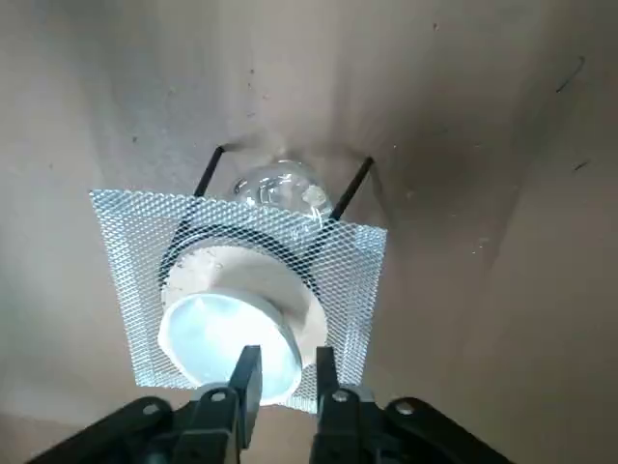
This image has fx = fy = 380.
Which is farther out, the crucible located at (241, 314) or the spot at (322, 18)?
The spot at (322, 18).
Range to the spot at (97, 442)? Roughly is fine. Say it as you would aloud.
Eighty-nine millimetres.
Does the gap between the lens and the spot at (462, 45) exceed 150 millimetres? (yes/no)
Yes.
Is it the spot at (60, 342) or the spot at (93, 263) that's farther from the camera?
The spot at (60, 342).
